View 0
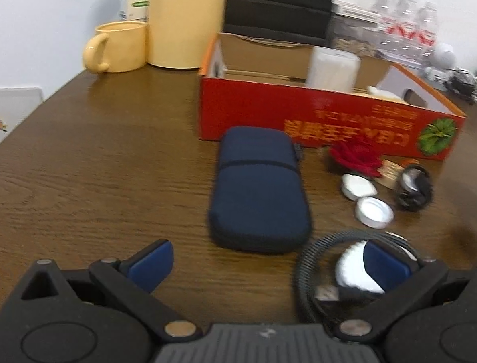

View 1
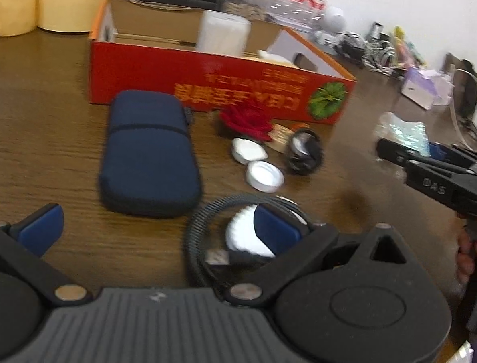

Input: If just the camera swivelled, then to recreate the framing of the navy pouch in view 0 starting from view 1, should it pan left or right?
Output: left
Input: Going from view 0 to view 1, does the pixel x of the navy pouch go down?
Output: yes
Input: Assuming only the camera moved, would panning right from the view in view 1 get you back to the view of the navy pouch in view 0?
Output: no
